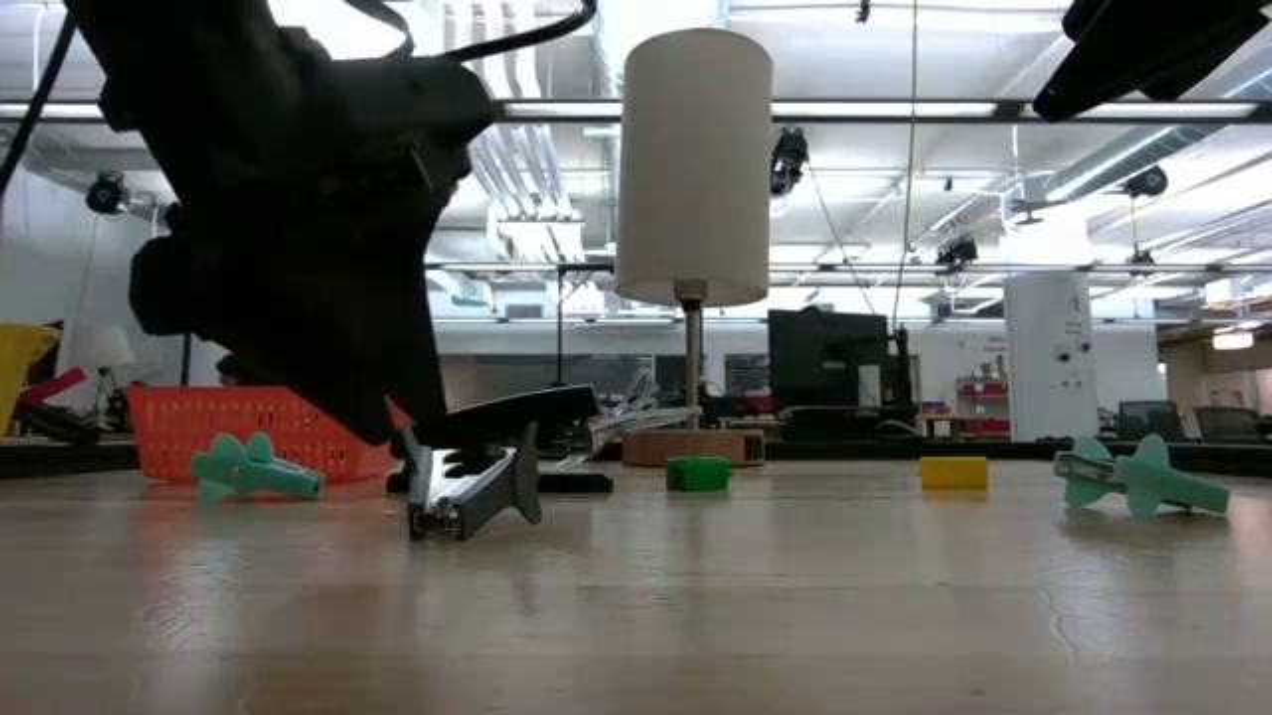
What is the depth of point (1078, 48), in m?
0.209
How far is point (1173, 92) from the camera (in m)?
0.281
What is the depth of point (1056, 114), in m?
0.227
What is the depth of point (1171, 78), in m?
0.288
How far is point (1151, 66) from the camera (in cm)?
22.3
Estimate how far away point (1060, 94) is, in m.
0.227
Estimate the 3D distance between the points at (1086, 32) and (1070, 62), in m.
0.009
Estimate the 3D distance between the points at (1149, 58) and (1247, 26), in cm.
5.0
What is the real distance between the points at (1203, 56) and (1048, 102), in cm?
5.7
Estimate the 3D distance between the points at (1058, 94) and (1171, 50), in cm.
3.1
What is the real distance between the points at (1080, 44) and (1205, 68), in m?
0.103
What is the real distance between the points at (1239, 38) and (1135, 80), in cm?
4.2
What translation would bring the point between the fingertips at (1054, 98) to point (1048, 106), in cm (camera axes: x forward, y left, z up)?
0.6, -0.2, 0.0
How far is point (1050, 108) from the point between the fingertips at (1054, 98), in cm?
0.7
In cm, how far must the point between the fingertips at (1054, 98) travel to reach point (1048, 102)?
0.7
